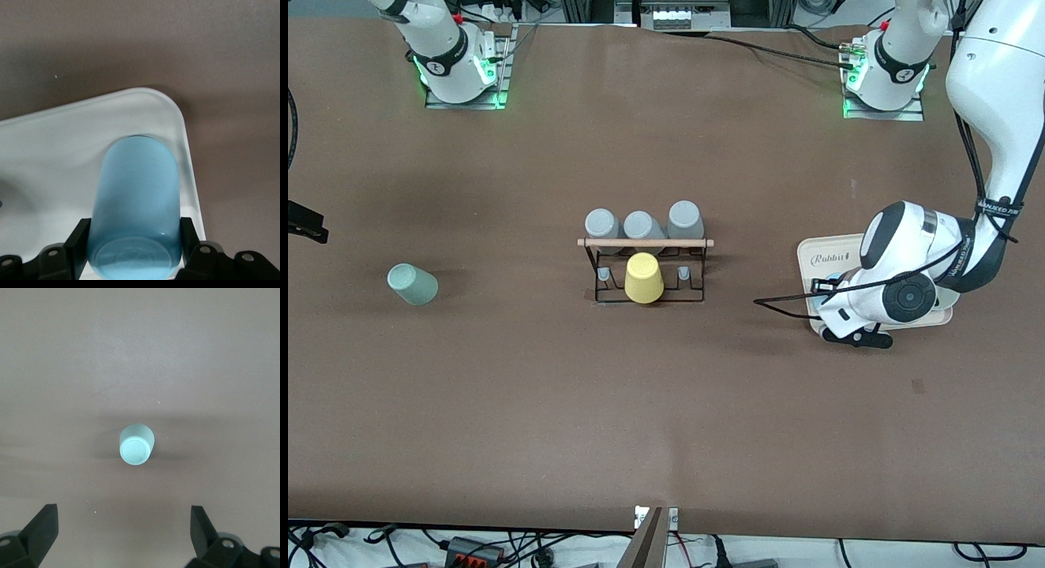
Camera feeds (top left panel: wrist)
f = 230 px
distance camera to the spot at (85, 125) = 0.189 metres.
distance to the cream rectangular tray @ (49, 152) minus distance to the spot at (81, 224) = 0.054 metres.
the light blue tapered cup @ (135, 204) camera range = 0.134 metres.
